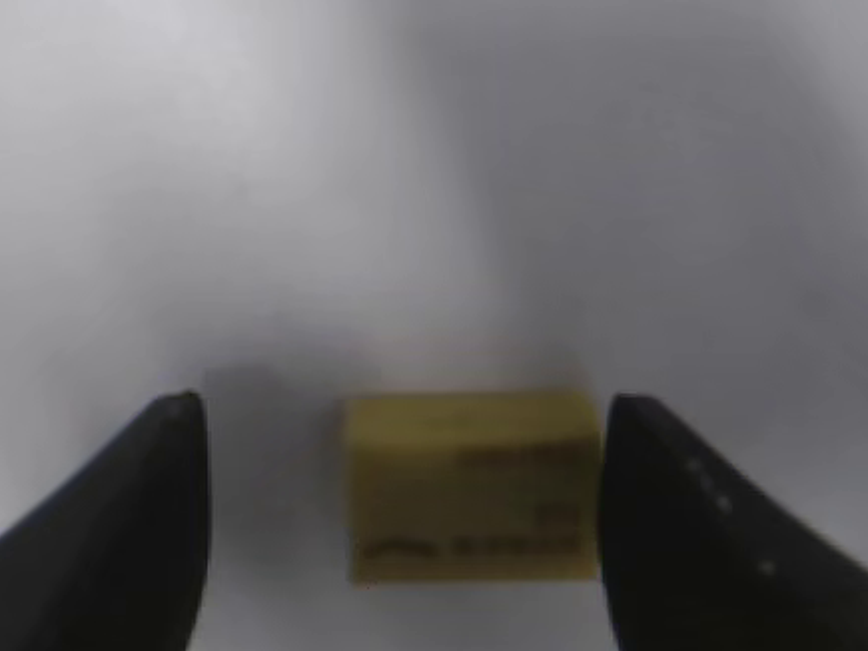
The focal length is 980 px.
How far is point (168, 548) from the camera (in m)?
0.102
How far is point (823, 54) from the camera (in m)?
0.120
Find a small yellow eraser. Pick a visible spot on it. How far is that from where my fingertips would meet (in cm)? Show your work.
Where the fingertips would meet: at (403, 493), depth ≈ 12.0 cm
Small yellow eraser: at (465, 486), depth ≈ 12.4 cm
Ahead = object depth - fingertip depth = 12.4 - 12.0 = 0.4 cm
Right of the fingertips ≈ 0.8 cm
Down from the fingertips ≈ 0.0 cm
Total distance = sqrt(ahead^2 + right^2 + down^2) = sqrt(0.4^2 + 0.8^2 + 0.0^2) = 0.9 cm
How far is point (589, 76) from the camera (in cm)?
12.0
